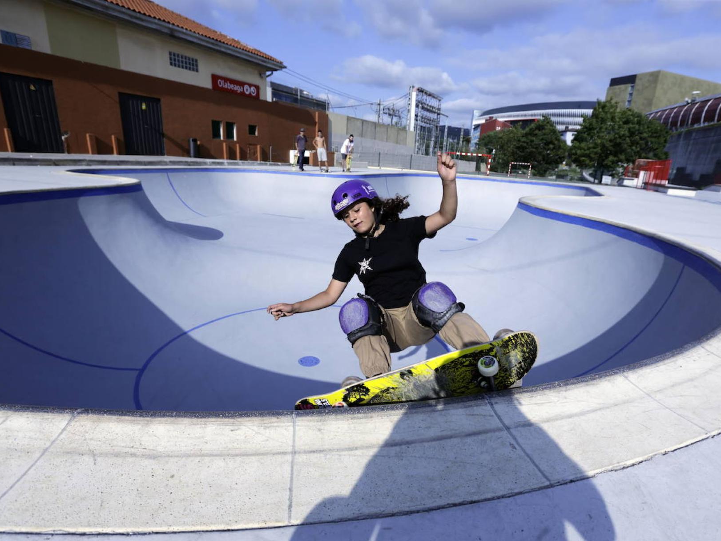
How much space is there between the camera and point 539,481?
1335 millimetres

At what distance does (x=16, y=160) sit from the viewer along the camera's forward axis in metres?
11.0

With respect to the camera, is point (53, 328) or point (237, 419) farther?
point (53, 328)

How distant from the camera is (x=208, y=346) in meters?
5.19

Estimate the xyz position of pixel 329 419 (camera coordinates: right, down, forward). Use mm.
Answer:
(-133, 688, 1700)

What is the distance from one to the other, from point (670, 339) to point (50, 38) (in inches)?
960

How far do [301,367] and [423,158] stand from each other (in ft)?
118

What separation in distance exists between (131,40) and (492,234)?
21189mm

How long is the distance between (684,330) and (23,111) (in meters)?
21.7

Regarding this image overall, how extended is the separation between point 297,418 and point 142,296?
17.3 ft

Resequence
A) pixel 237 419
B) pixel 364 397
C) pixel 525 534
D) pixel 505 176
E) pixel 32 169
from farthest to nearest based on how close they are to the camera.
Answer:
pixel 505 176 → pixel 32 169 → pixel 364 397 → pixel 237 419 → pixel 525 534

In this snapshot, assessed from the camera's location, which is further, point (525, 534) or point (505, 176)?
point (505, 176)

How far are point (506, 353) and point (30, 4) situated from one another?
78.2 feet

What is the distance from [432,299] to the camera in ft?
8.77

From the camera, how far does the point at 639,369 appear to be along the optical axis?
1.98m

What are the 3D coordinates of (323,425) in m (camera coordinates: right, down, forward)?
(-0.16, 0.70, 1.67)

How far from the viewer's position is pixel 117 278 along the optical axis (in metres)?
5.95

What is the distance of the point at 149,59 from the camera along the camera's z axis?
68.8ft

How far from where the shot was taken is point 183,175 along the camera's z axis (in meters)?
13.2

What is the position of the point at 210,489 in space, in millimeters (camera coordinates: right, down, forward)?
(-536, 794, 1365)

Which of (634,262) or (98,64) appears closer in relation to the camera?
(634,262)

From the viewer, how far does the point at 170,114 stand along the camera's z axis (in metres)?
20.4

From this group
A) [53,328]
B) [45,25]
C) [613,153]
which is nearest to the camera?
[53,328]
